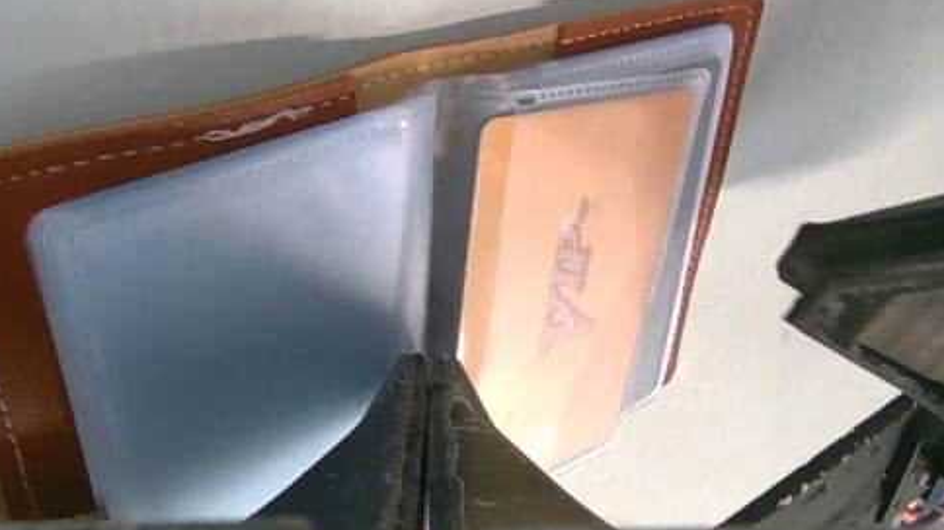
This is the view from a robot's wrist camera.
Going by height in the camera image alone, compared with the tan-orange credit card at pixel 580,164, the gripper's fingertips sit lower.
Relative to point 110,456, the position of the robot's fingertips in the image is higher.
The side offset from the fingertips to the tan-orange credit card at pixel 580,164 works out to 2.8 centimetres to the right.
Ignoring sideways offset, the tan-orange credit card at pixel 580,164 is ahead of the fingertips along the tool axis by 3.2 centimetres.
